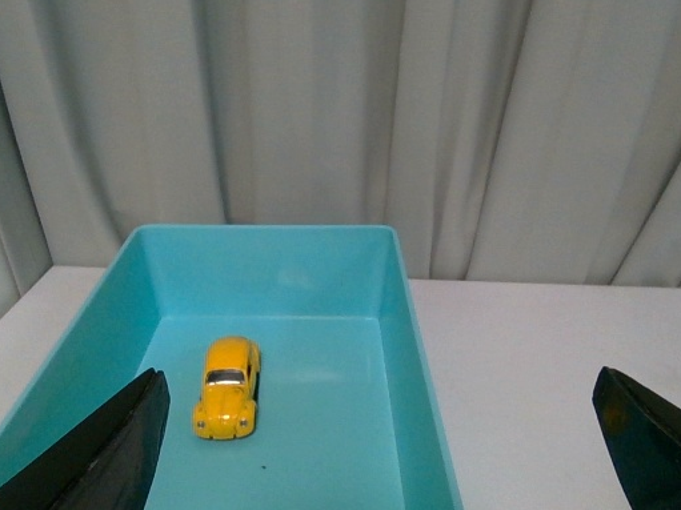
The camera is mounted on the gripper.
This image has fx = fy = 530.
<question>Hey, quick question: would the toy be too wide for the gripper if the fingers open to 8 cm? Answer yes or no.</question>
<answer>No</answer>
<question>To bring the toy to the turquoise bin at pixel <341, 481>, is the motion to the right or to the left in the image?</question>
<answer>Right</answer>
